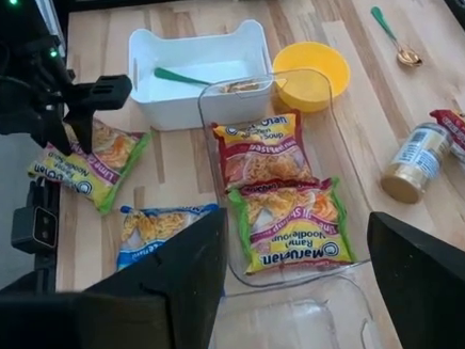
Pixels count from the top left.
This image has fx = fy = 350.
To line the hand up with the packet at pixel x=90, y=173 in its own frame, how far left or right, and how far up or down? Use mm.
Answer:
You'd move 246 millimeters to the left and 113 millimeters down.
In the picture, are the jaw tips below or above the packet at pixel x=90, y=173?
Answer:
In the picture, the jaw tips are below the packet at pixel x=90, y=173.
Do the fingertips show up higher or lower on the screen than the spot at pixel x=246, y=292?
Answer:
In the 2D image, the fingertips appear higher than the spot at pixel x=246, y=292.
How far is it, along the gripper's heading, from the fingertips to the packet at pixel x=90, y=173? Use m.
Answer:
Still 0.325 meters.
